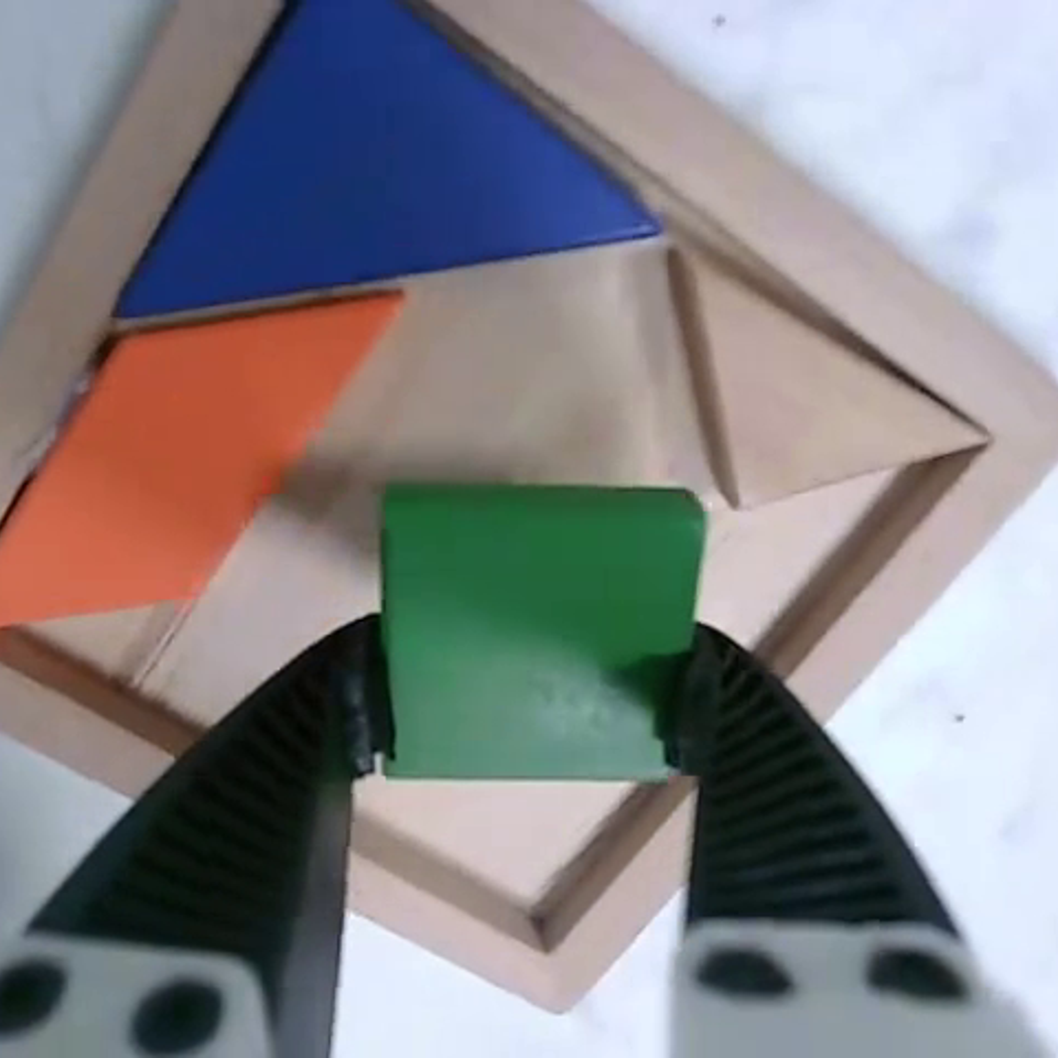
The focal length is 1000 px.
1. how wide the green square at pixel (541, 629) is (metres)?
About 0.038 m across.
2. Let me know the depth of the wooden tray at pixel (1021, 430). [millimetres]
It's about 135 mm away.
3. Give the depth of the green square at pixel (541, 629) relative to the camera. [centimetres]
Depth: 11.8 cm.
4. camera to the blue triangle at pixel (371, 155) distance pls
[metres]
Somewhere near 0.118 m.
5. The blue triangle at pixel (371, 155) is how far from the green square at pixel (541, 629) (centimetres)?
About 5.9 cm apart.
